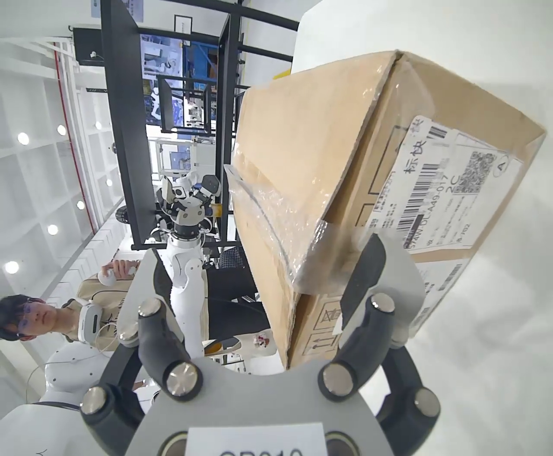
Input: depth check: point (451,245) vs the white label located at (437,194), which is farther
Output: point (451,245)
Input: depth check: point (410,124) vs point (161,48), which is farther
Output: point (161,48)
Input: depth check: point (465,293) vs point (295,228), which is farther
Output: point (465,293)
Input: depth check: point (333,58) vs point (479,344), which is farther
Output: point (333,58)
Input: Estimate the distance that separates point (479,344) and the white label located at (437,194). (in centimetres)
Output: 15.9 cm
